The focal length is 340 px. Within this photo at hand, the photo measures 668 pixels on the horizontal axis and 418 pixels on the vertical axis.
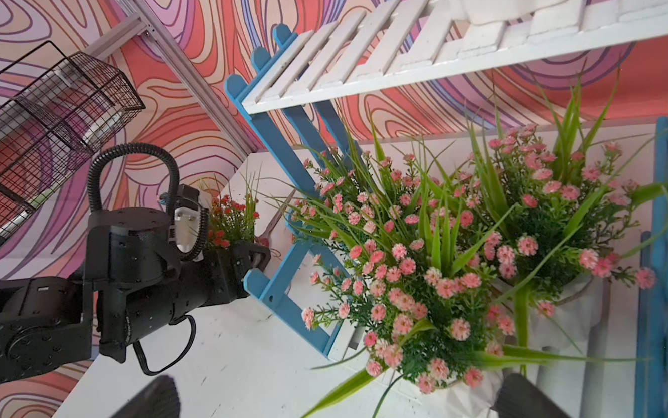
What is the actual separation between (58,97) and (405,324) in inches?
29.59

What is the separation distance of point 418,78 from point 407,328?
0.134 metres

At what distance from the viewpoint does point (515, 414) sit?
0.087 meters

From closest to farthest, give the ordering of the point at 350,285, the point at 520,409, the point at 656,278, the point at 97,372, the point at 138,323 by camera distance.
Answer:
the point at 520,409 < the point at 656,278 < the point at 350,285 < the point at 138,323 < the point at 97,372

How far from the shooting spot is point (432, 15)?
0.210 m

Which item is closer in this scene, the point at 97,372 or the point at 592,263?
the point at 592,263

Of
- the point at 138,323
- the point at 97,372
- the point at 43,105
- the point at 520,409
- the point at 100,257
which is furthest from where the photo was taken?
the point at 97,372

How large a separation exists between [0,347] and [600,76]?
0.692 meters

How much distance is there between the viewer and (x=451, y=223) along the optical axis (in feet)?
0.784

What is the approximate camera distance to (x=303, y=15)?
0.593 m

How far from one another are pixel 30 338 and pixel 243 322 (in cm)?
28.1

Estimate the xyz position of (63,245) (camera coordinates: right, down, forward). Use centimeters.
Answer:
(-53.3, 6.7, 67.8)

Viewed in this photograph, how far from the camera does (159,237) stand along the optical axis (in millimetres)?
339

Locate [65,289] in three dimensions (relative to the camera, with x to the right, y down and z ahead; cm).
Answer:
(-26.0, 7.3, 33.5)

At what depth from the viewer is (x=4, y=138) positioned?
1.905 ft

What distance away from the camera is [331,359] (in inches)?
16.17

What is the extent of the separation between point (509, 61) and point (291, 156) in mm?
234

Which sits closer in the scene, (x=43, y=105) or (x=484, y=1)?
(x=484, y=1)

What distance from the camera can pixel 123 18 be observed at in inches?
29.03

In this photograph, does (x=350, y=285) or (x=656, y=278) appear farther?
(x=350, y=285)

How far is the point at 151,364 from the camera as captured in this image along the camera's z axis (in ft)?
1.932

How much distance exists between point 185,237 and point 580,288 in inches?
15.21

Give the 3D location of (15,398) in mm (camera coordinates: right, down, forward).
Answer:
(-583, 323, 638)
